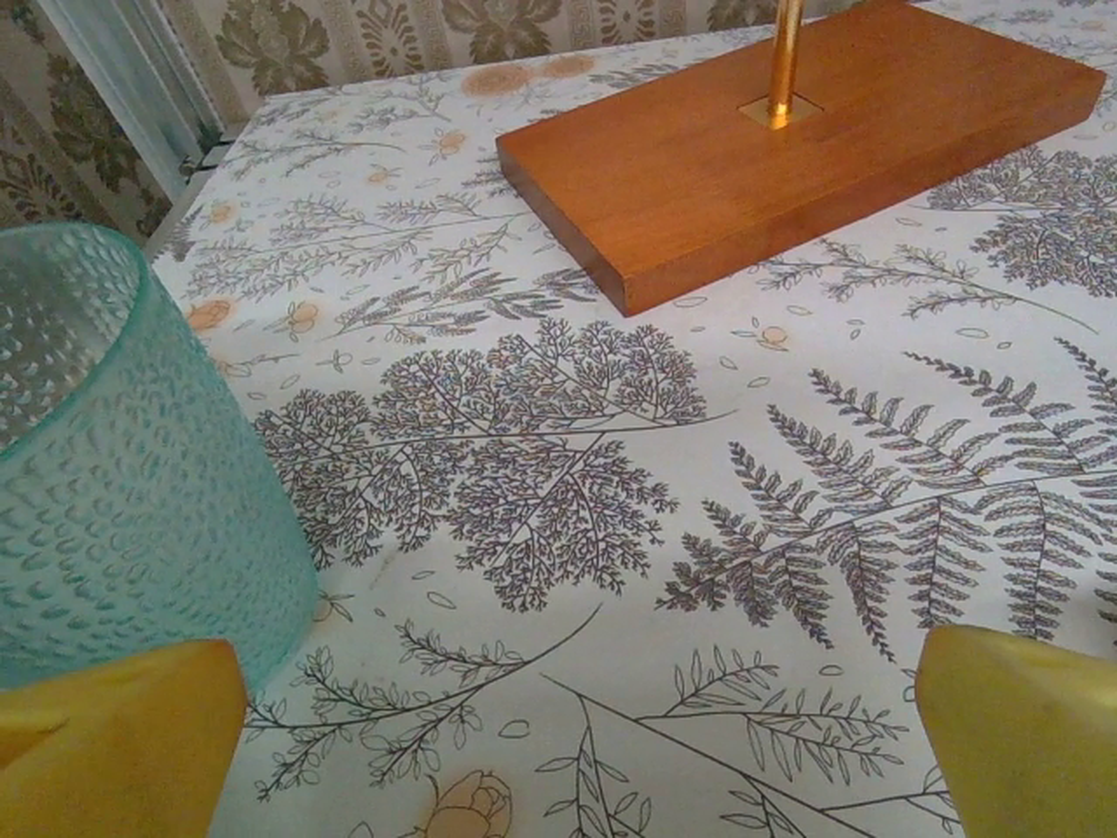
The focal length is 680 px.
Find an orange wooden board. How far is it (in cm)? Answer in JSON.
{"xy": [665, 191], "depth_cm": 25.1}
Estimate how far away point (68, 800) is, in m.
0.065
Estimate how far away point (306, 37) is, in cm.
40.5
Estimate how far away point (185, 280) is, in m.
0.296
